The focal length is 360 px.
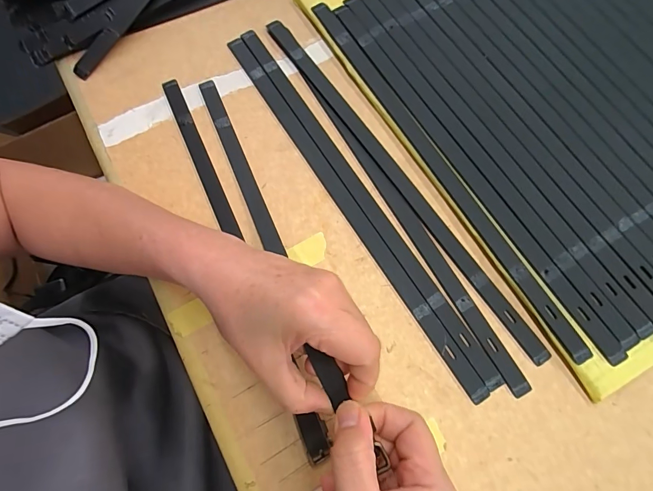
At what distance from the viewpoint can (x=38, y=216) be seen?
27.0 cm

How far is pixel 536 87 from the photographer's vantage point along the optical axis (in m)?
0.363

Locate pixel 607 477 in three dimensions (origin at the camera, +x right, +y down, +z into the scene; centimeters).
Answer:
(21.1, 17.4, 27.2)

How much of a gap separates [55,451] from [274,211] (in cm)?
21.7

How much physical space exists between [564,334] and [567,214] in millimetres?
104

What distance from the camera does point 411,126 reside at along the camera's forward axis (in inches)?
13.66

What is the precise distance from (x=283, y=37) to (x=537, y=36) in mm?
265

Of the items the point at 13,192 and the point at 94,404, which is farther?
the point at 13,192

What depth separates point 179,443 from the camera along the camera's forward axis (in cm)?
31.7

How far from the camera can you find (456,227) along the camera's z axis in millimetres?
324

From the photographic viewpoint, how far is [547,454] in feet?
0.907

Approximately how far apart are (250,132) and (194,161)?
0.059m

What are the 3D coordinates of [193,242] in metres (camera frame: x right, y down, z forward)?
(-0.090, -0.002, 0.244)

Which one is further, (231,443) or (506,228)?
(506,228)

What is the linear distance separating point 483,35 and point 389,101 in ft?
0.417

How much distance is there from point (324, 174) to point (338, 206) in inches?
1.36

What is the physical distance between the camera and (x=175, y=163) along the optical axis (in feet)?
1.109

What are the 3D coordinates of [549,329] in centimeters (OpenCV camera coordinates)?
(18.0, 6.8, 29.3)

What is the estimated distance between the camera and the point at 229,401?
0.928 feet

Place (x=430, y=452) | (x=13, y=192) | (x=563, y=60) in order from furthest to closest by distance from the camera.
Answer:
(x=563, y=60), (x=13, y=192), (x=430, y=452)

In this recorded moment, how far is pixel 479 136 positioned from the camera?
0.343 meters

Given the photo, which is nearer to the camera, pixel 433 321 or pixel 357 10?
pixel 433 321

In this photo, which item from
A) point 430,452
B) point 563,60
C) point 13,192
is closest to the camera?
point 430,452
